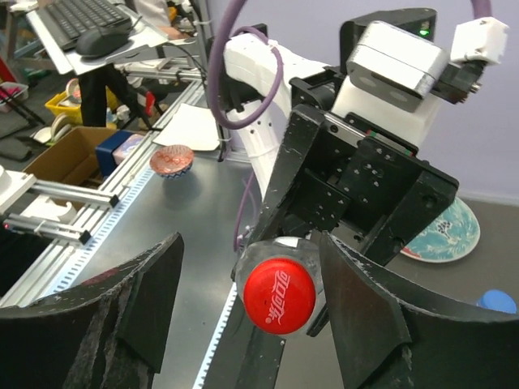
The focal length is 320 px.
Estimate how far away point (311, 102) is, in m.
0.318
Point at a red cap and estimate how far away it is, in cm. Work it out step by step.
Pixel: (280, 289)
Opposite edges: (279, 258), (279, 334)
Apparent size = 334 − 258 = 76 px
True size ≈ 3.0 cm
Depth = focal length × true size / apparent size = 320 × 3.0 / 76 = 12.6 cm
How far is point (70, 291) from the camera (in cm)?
8.3
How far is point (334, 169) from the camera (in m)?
0.228
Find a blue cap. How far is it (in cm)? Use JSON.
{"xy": [496, 300], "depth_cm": 35.9}
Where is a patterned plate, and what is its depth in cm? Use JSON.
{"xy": [451, 237], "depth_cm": 66.2}
